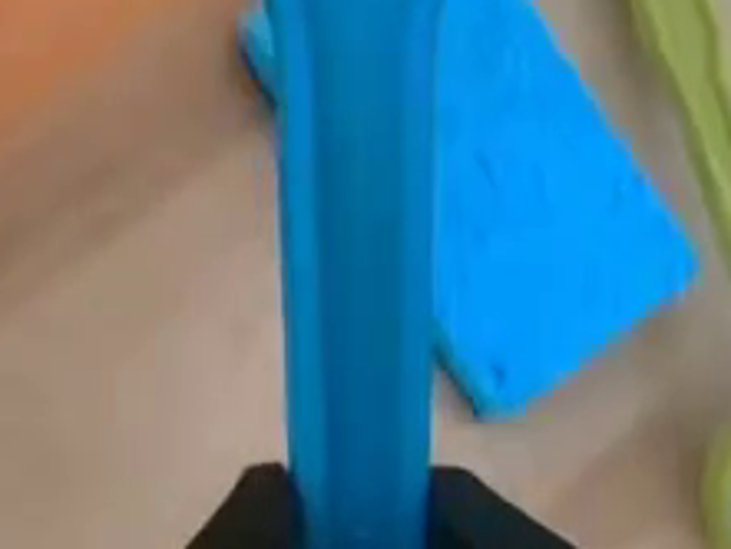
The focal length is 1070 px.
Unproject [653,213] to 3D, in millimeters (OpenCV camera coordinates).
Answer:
(65, -14, 252)

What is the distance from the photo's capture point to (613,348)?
260mm

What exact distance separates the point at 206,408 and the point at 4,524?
4.8 cm

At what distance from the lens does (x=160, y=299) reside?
0.23 metres

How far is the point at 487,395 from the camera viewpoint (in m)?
0.23

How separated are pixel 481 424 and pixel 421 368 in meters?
0.15

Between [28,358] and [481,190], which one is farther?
[481,190]

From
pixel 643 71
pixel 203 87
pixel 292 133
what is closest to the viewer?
pixel 292 133

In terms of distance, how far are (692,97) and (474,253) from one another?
68 mm

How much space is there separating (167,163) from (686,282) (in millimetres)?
120

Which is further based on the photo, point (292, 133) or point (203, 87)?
point (203, 87)

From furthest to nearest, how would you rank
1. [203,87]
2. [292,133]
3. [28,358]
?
[203,87] → [28,358] → [292,133]

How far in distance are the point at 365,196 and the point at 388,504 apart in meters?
0.03

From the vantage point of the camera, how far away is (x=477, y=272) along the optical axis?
237 mm

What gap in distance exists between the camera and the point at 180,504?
22.3 centimetres

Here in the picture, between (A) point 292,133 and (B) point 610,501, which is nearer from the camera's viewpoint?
(A) point 292,133

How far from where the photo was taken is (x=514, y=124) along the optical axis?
0.25 m

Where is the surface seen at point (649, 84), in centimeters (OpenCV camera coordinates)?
(6.9, -4.6, 27.4)

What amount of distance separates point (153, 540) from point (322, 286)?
14.0 centimetres

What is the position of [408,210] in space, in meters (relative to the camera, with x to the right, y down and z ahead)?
(0.004, -0.006, 0.098)

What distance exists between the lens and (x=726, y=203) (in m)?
0.25

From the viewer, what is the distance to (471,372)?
0.23m

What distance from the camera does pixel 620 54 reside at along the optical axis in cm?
27.3
